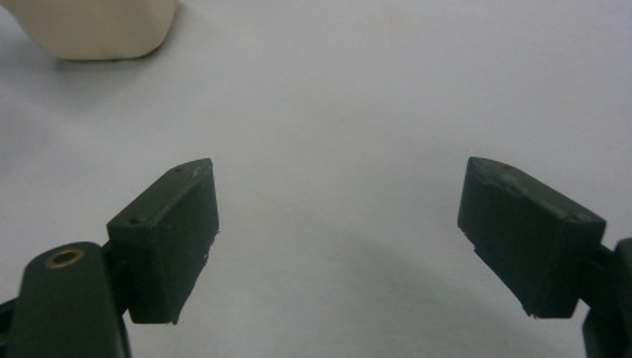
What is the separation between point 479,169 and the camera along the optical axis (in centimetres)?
9.0

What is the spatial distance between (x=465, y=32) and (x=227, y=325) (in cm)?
21.9

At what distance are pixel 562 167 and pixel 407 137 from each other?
0.073m

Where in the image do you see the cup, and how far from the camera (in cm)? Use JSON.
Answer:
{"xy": [97, 26], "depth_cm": 18.5}

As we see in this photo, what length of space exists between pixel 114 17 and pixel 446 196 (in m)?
0.203

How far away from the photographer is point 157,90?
0.641ft

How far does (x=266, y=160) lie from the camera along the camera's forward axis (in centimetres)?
16.4

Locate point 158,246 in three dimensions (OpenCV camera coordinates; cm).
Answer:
(-3.2, 1.4, 6.7)

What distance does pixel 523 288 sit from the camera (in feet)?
0.250

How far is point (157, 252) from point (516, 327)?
126 mm

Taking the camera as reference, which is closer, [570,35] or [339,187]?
[339,187]

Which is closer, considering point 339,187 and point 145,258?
point 145,258

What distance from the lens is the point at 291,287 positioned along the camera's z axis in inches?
5.14

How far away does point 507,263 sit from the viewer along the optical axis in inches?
3.19

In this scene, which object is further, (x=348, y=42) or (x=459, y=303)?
(x=348, y=42)

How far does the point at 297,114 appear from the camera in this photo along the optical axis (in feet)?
0.588

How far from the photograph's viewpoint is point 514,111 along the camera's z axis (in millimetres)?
173

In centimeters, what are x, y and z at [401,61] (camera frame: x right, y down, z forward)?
(5.3, -7.1, 19.8)
